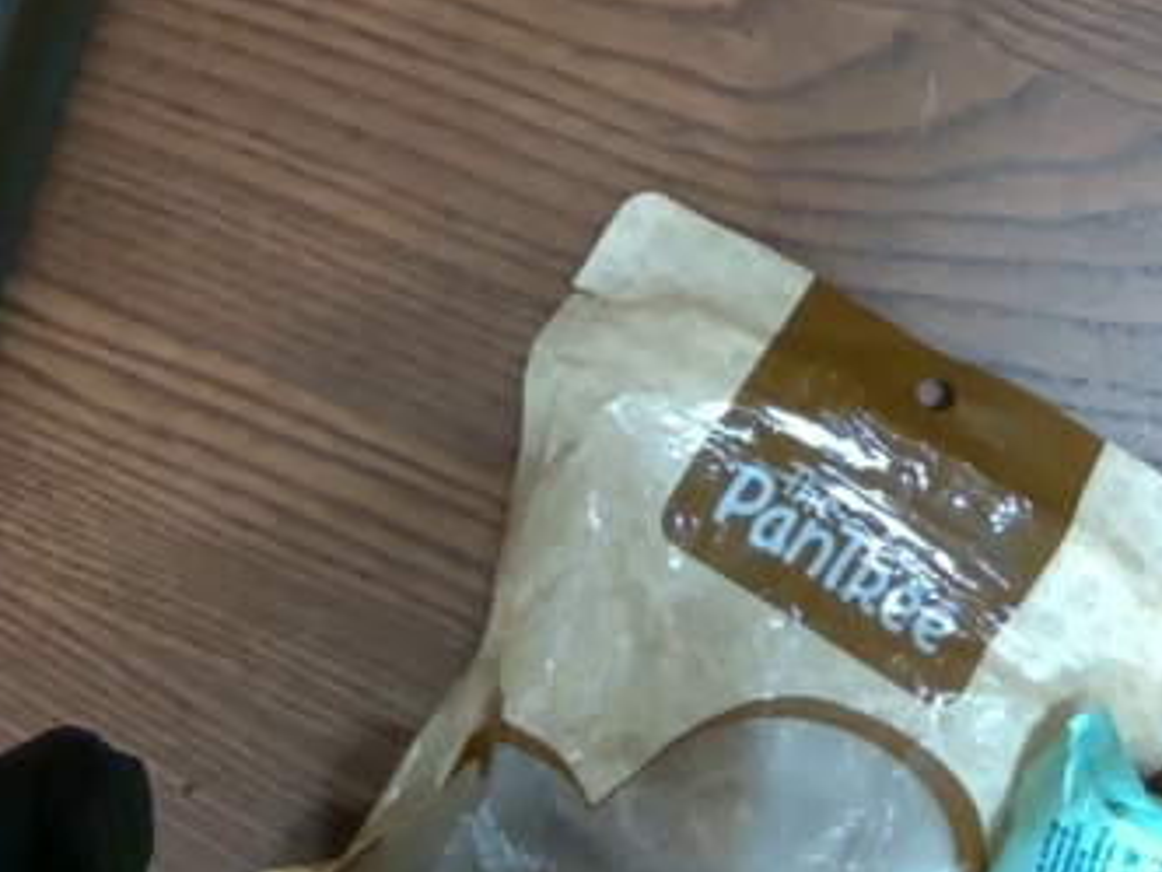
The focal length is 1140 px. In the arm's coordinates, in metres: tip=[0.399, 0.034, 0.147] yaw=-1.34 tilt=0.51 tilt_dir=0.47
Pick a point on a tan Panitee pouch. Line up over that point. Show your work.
Tan Panitee pouch: at (845, 569)
Spot straight below the gripper: (752, 596)
Offset right in the picture: about 0.018 m
Offset up in the picture: about 0.005 m
Picture right, in the arm's axes = (cos(yaw), sin(yaw)) = (cos(-1.34), sin(-1.34)) = (0.229, -0.973)
Picture up, in the arm's axes = (-sin(yaw), cos(yaw)) = (0.973, 0.229)
Move = offset right * picture right + offset up * picture up = 0.018 * (0.229, -0.973) + 0.005 * (0.973, 0.229) = (0.009, -0.016) m
Target = tip + move = (0.399, 0.034) + (0.009, -0.016) = (0.408, 0.018) m
Length of the move = sqrt(0.009^2 + (-0.016)^2) = 0.018 m
Already lined up (within 0.02 m)? 0.018 < 0.02, so yes
